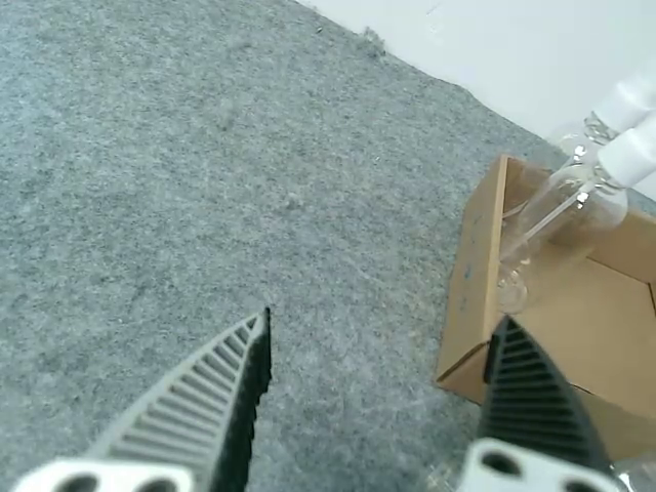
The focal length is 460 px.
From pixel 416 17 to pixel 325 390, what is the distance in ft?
1.276

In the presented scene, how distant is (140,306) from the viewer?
23.8 centimetres

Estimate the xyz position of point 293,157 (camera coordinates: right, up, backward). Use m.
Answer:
(-0.026, 0.067, -0.339)

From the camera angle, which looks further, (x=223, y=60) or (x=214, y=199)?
(x=223, y=60)

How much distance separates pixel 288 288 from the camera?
0.265m

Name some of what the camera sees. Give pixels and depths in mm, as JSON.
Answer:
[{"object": "bottles", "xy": [573, 194], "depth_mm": 253}, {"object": "box", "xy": [483, 308], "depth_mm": 227}]

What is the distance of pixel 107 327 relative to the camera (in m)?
0.228

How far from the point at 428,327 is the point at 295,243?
9.6 centimetres

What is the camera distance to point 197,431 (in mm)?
85

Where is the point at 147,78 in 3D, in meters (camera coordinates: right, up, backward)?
(-0.139, 0.129, -0.352)

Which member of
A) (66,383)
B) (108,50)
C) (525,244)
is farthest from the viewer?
(108,50)

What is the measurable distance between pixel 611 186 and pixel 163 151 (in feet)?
0.879

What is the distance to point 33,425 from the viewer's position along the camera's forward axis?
0.641ft

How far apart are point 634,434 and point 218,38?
1.346ft

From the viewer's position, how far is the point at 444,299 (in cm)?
29.2

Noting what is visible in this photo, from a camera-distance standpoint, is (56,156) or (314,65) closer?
(56,156)

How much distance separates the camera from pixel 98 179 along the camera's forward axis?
0.924ft

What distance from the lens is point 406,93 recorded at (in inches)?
16.88
